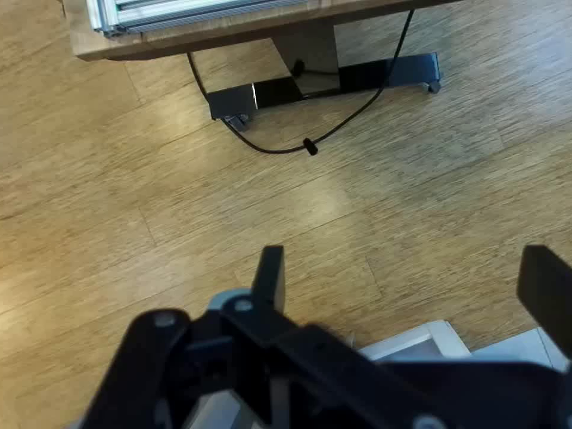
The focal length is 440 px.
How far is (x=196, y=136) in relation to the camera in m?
1.24

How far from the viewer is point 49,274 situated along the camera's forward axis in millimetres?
1351

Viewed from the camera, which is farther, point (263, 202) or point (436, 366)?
point (263, 202)

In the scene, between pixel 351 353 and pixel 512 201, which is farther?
pixel 512 201

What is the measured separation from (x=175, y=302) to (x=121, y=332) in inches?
7.60

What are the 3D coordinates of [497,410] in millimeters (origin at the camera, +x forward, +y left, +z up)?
(80, -40, -37)

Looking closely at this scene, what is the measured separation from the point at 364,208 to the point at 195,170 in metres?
0.48

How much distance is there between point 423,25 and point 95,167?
982 mm

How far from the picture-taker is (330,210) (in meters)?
1.21

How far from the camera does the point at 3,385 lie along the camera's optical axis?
141.7 centimetres

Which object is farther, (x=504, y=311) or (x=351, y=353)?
(x=504, y=311)

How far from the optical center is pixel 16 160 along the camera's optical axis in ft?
4.36

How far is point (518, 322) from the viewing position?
115.0 cm

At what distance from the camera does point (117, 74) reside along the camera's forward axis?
1257 mm

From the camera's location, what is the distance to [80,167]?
1.30 meters

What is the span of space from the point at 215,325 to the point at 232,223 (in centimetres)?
114.6

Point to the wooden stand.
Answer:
[294, 18]

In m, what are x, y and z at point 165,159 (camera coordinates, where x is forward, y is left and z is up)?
(1.261, 0.335, 0.153)
